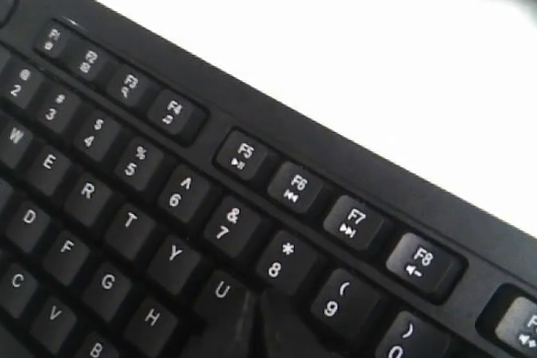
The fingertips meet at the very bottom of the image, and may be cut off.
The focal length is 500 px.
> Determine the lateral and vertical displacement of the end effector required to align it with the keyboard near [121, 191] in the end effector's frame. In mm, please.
Move 42mm to the left and 24mm up.
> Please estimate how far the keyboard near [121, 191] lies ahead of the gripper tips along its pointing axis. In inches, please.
2.1in in the pointing direction.
